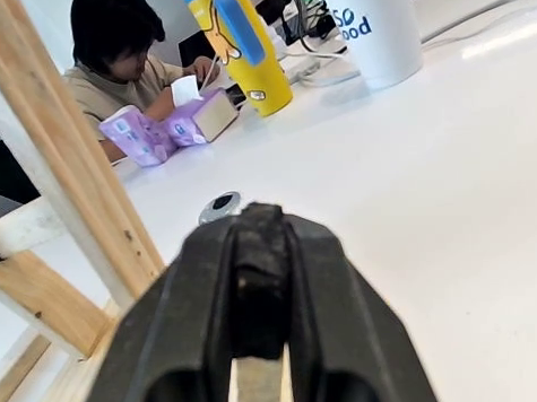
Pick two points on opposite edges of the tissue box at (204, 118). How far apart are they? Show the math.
Real size ≈ 14.0 cm
Edges: (171, 137), (231, 104)
Apparent size = √((231 - 171)² + (137 - 104)²) = 68 px
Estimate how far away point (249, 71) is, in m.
0.524
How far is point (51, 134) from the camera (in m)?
0.159
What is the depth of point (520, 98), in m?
0.264
